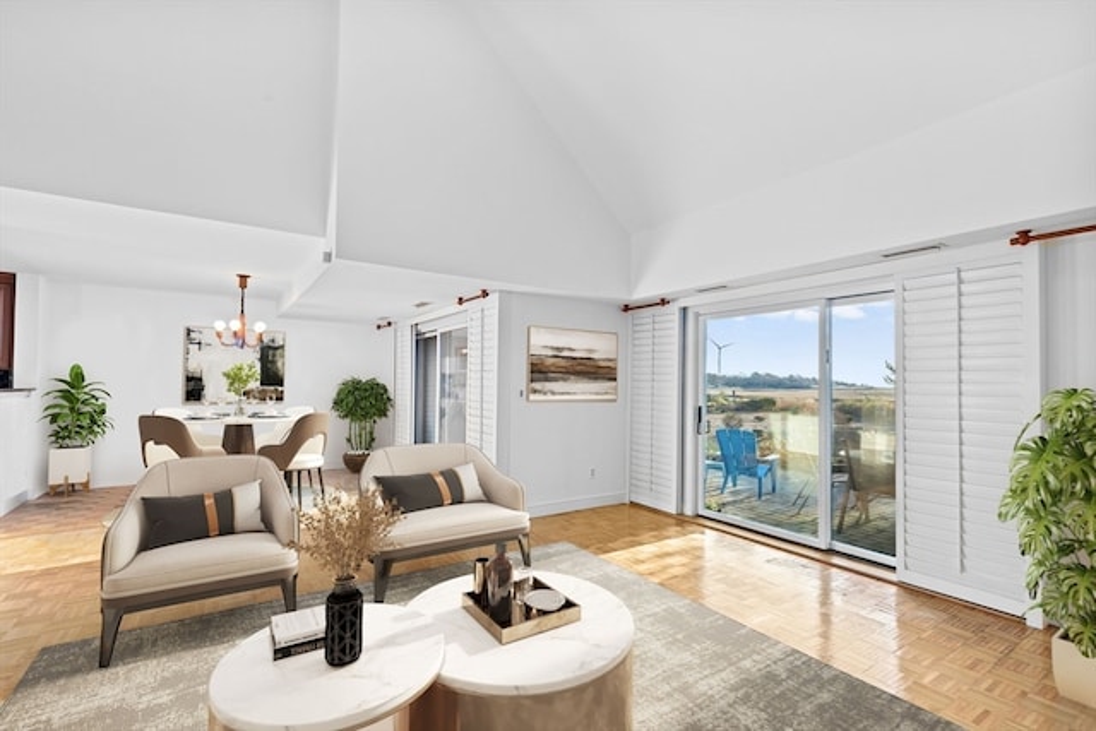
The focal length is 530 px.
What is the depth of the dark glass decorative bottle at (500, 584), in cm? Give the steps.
Edge pixels: (501, 545), (498, 623)
True size ≈ 32.8 cm
Size in pixels = √((501 − 498)² + (623 − 545)²) = 78 px
Distance from the camera = focal length × true size / size in pixels = 530 × 32.8 / 78 = 222.9 cm
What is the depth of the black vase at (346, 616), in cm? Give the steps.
Edge pixels: (345, 577), (342, 666)
True size ≈ 30.0 cm
Size in pixels = √((345 − 342)² + (666 − 577)²) = 89 px
Distance from the camera = focal length × true size / size in pixels = 530 × 30.0 / 89 = 178.7 cm
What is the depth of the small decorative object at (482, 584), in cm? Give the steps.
Edge pixels: (482, 557), (480, 604)
True size ≈ 20.8 cm
Size in pixels = √((482 − 480)² + (604 − 557)²) = 47 px
Distance from the camera = focal length × true size / size in pixels = 530 × 20.8 / 47 = 234.6 cm
